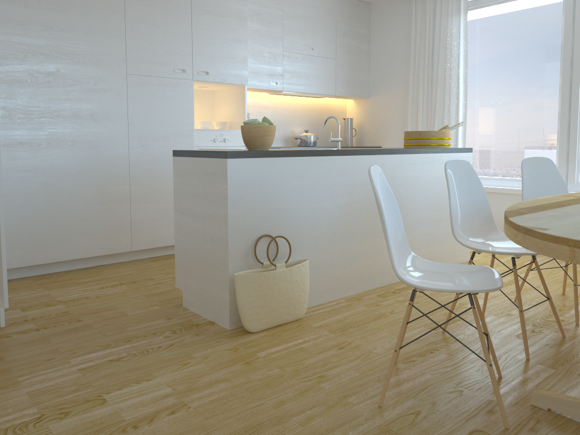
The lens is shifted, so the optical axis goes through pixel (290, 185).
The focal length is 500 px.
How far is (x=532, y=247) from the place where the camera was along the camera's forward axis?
1.52 meters

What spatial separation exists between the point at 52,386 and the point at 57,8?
2.77 m

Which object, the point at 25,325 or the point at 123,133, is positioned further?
the point at 123,133

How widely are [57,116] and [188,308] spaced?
1.83 m

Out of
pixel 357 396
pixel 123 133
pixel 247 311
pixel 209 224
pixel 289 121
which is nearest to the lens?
pixel 357 396

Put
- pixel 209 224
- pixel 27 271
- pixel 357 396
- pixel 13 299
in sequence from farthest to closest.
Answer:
pixel 27 271
pixel 13 299
pixel 209 224
pixel 357 396

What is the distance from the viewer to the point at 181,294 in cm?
330

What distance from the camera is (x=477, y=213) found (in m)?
2.76

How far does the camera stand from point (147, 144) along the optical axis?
13.8 feet

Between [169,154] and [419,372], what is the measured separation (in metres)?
2.90

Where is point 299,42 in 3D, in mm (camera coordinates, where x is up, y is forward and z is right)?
(1562, 5471, 108)

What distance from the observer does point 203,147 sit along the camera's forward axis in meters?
4.57

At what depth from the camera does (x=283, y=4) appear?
5.29 m

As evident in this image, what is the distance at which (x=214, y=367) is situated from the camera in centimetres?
222

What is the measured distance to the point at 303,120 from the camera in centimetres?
609

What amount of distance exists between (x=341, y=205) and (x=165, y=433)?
1.78 meters

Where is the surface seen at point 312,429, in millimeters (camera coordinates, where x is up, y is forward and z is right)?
(-844, 1740, 78)

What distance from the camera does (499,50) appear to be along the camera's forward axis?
506cm

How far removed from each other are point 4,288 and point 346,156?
2.08 meters

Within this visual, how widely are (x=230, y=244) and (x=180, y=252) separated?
1.76 feet

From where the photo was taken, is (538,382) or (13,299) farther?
(13,299)

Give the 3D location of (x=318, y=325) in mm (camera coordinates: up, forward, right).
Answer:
(-761, 2721, 155)

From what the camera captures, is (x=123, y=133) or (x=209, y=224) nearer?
(x=209, y=224)
